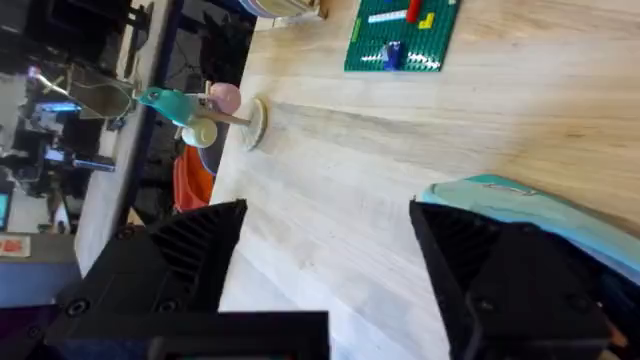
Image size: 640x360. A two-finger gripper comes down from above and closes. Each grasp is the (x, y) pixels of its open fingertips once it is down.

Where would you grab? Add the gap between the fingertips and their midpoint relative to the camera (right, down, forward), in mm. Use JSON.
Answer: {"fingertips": [[394, 77], [396, 40]], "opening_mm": 48, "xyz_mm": [85, -139, 438]}

